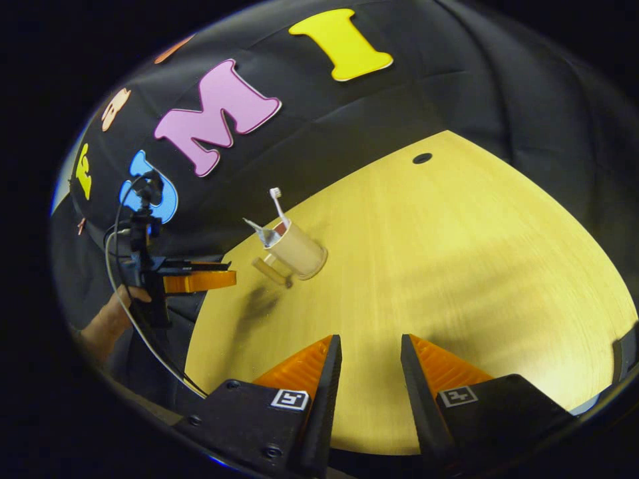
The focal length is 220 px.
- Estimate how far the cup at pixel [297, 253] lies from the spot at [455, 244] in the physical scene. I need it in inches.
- Around 9.5 inches.
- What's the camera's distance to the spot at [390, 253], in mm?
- Around 273 millimeters.
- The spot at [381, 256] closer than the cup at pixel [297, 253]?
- Yes.
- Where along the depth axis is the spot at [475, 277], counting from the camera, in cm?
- Around 16.4 centimeters.
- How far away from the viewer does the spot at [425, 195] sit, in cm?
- Around 30.9 centimeters.
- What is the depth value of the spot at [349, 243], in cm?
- Around 35.5 centimeters.
